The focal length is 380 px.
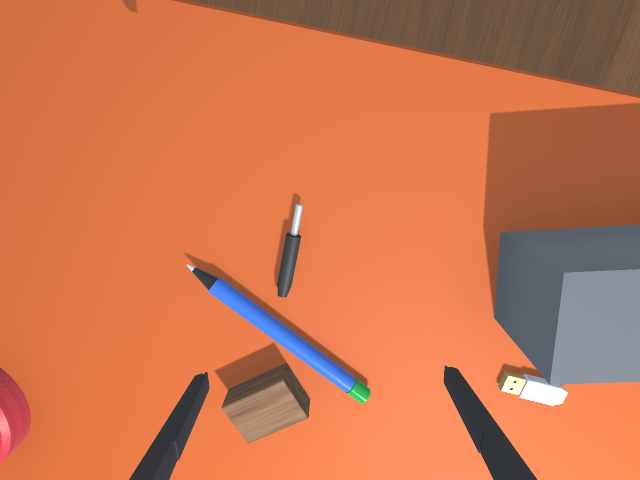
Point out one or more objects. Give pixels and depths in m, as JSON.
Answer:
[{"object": "block", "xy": [267, 403], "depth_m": 0.229}, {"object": "plug", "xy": [289, 255], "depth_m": 0.211}, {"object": "pen", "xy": [282, 335], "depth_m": 0.224}, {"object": "USB stick", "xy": [532, 388], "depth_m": 0.231}]

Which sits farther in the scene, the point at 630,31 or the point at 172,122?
the point at 630,31

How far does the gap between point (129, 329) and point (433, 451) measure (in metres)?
0.218

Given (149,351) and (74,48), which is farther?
(149,351)

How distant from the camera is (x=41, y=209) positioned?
8.56 inches

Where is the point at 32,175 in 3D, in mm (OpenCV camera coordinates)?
(-162, -36, 212)

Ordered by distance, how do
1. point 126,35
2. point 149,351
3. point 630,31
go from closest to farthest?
point 126,35 → point 149,351 → point 630,31

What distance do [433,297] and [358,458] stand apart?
0.130 m

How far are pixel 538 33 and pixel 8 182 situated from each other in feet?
3.567

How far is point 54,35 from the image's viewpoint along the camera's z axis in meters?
0.190

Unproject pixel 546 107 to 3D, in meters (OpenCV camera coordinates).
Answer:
(0.116, -0.068, 0.192)

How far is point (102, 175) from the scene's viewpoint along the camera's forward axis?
0.210 m

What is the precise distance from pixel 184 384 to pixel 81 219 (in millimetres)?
122

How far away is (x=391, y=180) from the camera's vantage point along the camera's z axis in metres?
0.205

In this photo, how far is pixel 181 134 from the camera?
20.2 cm

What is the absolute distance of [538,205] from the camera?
206 mm

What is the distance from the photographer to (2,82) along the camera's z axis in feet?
0.649

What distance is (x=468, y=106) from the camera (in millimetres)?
193
